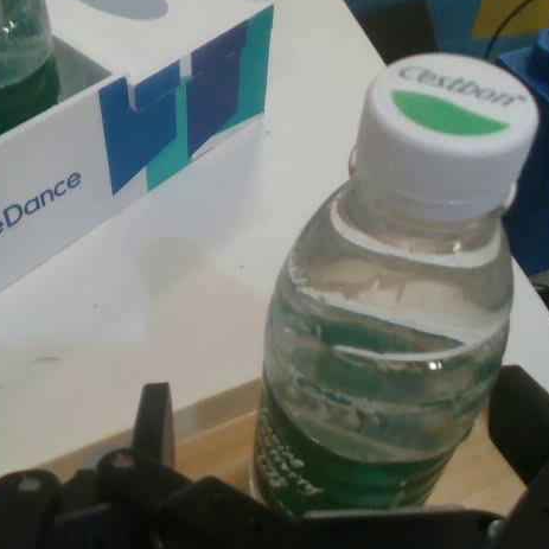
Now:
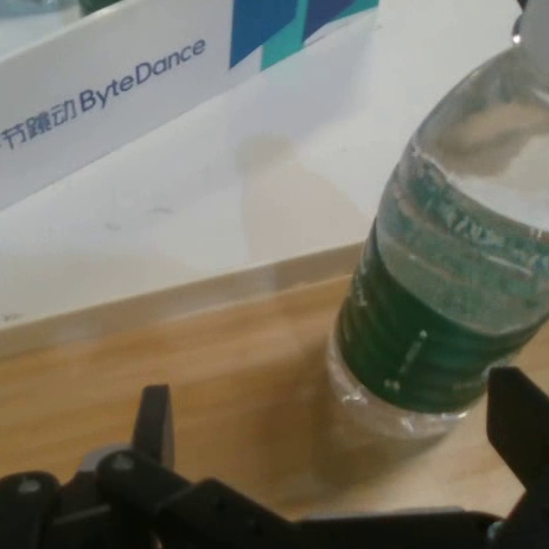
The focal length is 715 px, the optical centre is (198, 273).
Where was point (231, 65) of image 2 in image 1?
[114, 191]
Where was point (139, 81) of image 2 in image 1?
[10, 223]
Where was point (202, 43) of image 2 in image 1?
[76, 175]
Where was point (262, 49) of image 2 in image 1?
[146, 170]
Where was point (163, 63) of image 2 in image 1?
[35, 202]
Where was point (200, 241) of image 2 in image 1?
[93, 389]
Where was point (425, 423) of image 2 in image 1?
out of view
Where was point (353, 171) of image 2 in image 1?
[253, 289]
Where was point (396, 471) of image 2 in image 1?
out of view
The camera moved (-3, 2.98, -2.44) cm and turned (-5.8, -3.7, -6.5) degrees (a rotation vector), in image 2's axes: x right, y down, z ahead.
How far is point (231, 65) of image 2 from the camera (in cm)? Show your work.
Same point in image 1: (114, 191)
Lens distortion: small
With the camera's turn undone = (114, 191) rotated by (5.8, 3.7, 6.5) degrees = (173, 111)
Shift in x = 173 - 231 = -58 px
Pixels from centre = 173 - 198 = -25 px
Depth = (focal length * move right - pixels from centre * move ahead) / shift = (715 * (-3) - (-25) * (-2.44)) / (-58) = (-2145 - 61) / (-58) = -2206 / (-58) = 38.0 cm
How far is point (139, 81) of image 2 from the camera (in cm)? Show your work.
Same point in image 1: (10, 223)
Lens distortion: small
With the camera's turn undone = (10, 223) rotated by (5.8, 3.7, 6.5) degrees = (67, 132)
Shift in x = 67 - 139 = -72 px
Pixels from centre = 67 - 198 = -131 px
Depth = (focal length * move right - pixels from centre * move ahead) / shift = (715 * (-3) - (-131) * (-2.44)) / (-72) = (-2145 - 319.64) / (-72) = -2464.64 / (-72) = 34.2 cm
